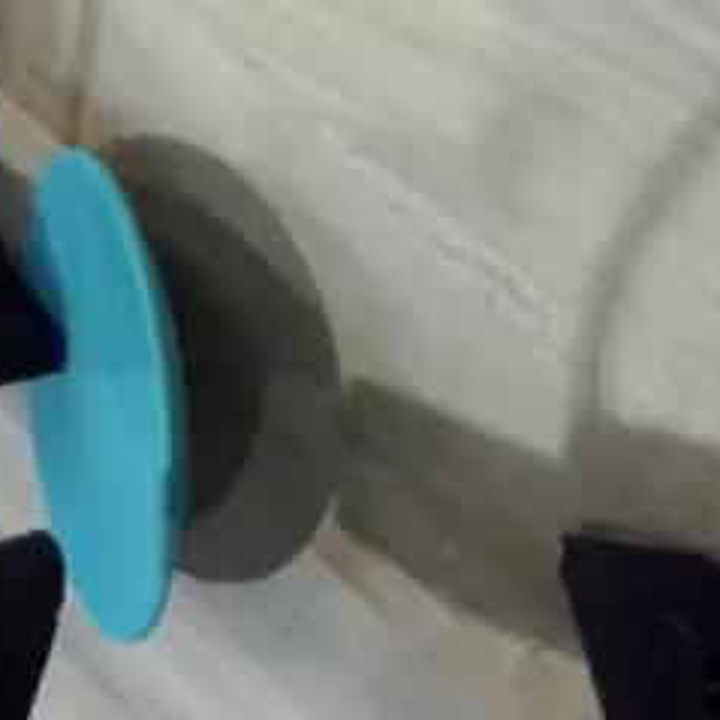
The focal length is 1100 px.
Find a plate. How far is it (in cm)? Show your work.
Location: (106, 405)
Edge pixels: (106, 167), (106, 634)
Span in pixels = 634 − 167 = 467 px
Physical span ≈ 10.9 cm
Depth = focal length × physical span / span in pixels = 1100 × 10.9 / 467 = 25.7 cm
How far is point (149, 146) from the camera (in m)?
0.26
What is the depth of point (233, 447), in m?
0.27
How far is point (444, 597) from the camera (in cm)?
24.1
